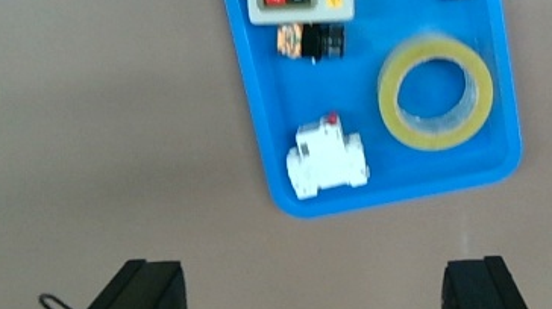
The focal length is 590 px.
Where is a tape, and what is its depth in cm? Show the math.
Pixel: (396, 105)
Opposite edges: (435, 34), (435, 150)
Size in the image = 150 - 34 = 116 px
Real size: about 11.5 cm
Depth = focal length * real size / size in the image = 590 * 11.5 / 116 = 58.5 cm
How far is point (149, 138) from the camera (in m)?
0.611
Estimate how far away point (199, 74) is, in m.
0.599
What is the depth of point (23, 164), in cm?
61.3
